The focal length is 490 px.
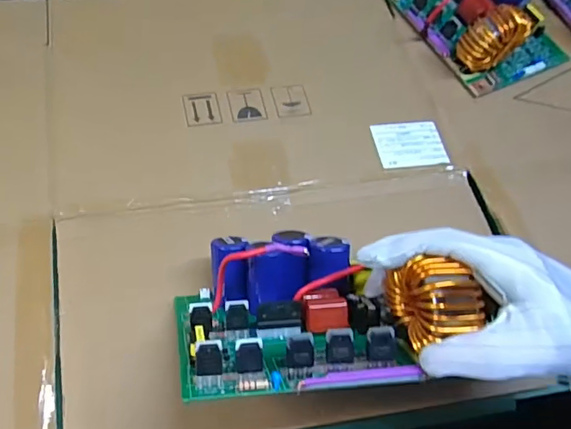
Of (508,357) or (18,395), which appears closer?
(508,357)

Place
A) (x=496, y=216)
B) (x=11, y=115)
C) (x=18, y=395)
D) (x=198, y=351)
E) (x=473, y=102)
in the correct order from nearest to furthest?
1. (x=198, y=351)
2. (x=18, y=395)
3. (x=11, y=115)
4. (x=496, y=216)
5. (x=473, y=102)

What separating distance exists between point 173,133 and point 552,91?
40.9 cm

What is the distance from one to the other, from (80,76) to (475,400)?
46.3 centimetres

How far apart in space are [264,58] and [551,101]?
1.015 ft

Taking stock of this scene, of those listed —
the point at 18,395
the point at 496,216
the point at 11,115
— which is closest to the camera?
the point at 18,395

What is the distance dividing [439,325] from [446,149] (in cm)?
27.2

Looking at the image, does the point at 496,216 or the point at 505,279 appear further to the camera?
the point at 496,216

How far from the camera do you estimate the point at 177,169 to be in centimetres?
45.3

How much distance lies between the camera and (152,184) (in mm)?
440

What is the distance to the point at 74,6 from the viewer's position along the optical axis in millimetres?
512

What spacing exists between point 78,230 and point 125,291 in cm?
7.1

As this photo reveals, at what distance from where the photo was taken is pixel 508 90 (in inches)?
22.53

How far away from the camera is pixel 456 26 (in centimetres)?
56.8

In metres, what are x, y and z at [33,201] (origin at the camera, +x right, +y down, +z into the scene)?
(-0.228, -0.012, 0.408)

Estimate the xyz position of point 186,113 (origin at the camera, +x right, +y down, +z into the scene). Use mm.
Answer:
(-101, -102, 480)

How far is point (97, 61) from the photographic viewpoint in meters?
0.486

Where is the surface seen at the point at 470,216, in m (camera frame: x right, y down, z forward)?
(0.166, 0.001, 0.494)

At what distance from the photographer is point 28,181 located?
0.415 m

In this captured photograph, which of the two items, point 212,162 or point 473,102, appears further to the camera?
point 473,102

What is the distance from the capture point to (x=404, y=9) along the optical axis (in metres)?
0.595

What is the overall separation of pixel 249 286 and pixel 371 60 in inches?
12.86

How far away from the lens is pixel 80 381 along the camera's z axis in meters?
0.355
